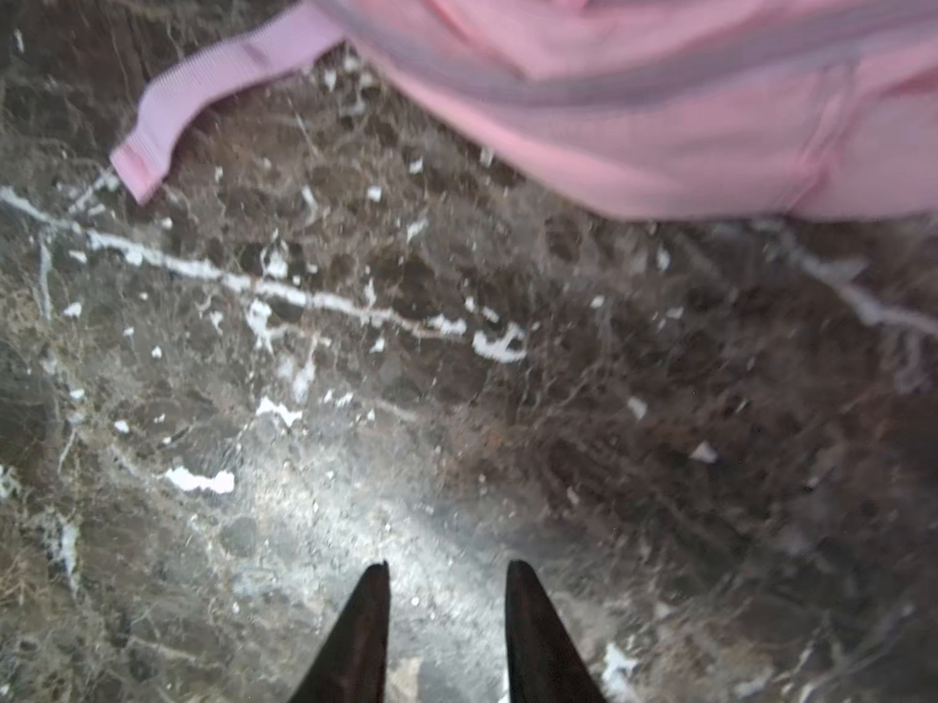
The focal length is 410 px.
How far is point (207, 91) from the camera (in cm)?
18.0
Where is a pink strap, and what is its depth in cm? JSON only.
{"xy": [274, 50], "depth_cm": 18.0}
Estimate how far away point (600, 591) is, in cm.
15.6
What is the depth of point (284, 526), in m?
0.170
